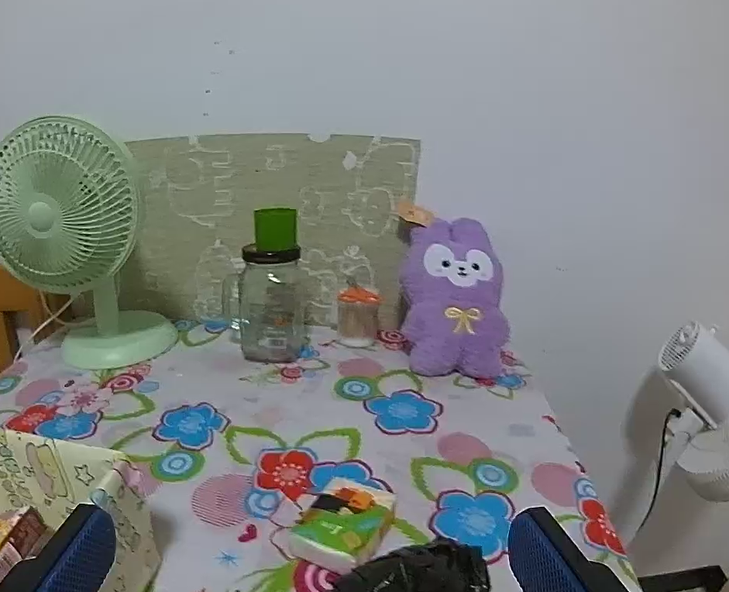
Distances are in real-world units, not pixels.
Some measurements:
Euclidean pixel (242, 327)–pixel (385, 87) ... 37.2 cm.
pixel (385, 87) depth value ... 61.1 cm.
range to pixel (633, 120) ... 61.3 cm.
